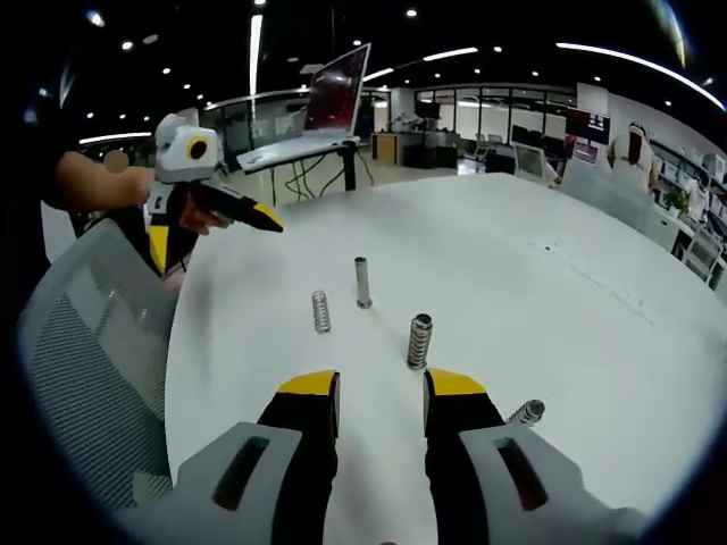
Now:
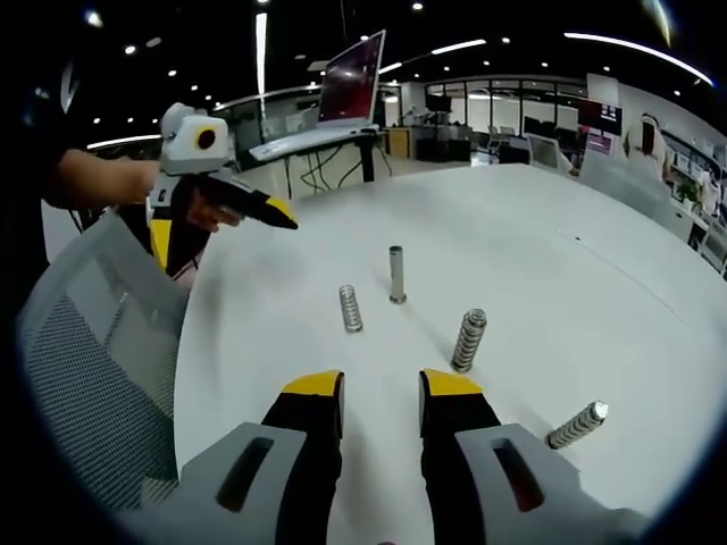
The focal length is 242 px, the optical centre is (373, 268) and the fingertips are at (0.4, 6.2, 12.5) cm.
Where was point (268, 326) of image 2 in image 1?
[252, 327]
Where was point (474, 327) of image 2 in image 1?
[422, 330]
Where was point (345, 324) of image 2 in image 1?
[316, 325]
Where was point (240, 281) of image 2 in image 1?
[228, 283]
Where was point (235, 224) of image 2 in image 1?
[225, 227]
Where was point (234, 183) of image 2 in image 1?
[224, 189]
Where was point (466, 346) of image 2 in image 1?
[417, 347]
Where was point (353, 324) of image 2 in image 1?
[323, 325]
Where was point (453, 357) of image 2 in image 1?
[408, 356]
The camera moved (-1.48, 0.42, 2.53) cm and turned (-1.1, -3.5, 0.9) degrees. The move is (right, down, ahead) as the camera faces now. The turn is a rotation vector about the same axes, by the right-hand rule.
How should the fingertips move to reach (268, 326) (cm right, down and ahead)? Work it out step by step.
Match in image 1: (252, 327)
Lens distortion: too large to triangulate
Depth ≈ 21.7 cm
Right of the camera ≈ -10.3 cm
Down from the camera ≈ 5.7 cm
Offset = (right, down, depth) - fingertips = (-10.3, 5.7, 21.7) - (0.4, 6.2, 12.5) = (-10.7, -0.5, 9.2) cm
Between the fingers? no
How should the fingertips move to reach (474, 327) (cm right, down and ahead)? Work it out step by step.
Match in image 1: (422, 330)
Lens distortion: too large to triangulate
Depth ≈ 13.8 cm
Right of the camera ≈ 6.3 cm
Down from the camera ≈ 3.7 cm
Offset = (right, down, depth) - fingertips = (6.3, 3.7, 13.8) - (0.4, 6.2, 12.5) = (5.9, -2.5, 1.3) cm
Between the fingers? no
